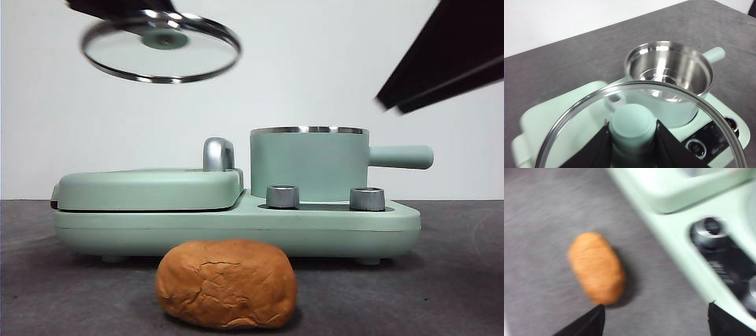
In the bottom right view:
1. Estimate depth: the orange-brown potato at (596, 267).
24.9 cm.
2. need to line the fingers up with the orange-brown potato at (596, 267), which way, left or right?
Left.
